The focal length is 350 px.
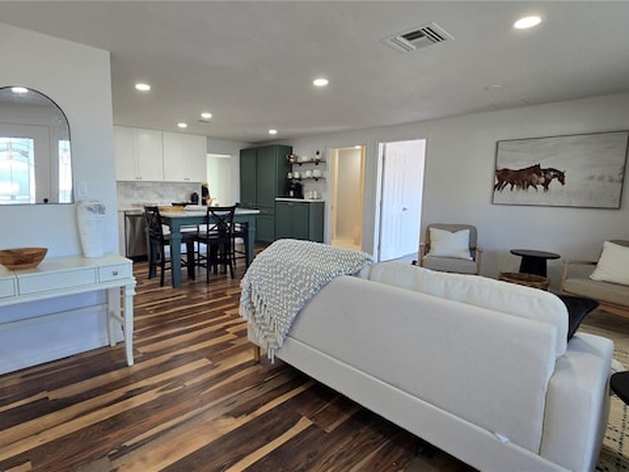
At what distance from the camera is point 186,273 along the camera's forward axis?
16.4 feet

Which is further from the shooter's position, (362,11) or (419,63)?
(419,63)

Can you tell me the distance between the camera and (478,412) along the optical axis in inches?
57.6

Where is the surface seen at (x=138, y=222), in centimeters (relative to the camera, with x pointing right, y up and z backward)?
(-293, 23, -543)

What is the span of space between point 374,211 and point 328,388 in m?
4.14

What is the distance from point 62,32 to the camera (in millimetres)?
2131

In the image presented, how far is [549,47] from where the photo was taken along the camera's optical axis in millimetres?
2676

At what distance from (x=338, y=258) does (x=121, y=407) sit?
1.54 meters

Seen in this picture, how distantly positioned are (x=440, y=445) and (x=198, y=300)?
2893 millimetres

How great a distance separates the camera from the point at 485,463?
4.79 ft

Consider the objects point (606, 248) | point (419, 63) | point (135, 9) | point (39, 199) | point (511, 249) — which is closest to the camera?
point (135, 9)

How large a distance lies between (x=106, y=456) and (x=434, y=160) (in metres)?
5.13

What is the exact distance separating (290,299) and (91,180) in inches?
70.2

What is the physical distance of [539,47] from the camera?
105 inches

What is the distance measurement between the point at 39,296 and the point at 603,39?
4008 mm

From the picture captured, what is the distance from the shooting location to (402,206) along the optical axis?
6636mm

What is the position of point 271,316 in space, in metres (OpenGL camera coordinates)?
(-0.29, -0.53, -2.25)

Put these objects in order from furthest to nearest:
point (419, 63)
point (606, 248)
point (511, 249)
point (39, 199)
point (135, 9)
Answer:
point (511, 249)
point (606, 248)
point (419, 63)
point (39, 199)
point (135, 9)

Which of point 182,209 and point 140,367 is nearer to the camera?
point 140,367

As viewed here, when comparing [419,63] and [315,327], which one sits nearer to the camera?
[315,327]

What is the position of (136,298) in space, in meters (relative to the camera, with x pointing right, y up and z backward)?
(-2.03, -0.71, -3.73)

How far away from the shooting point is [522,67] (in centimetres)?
308

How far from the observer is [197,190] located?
22.2ft
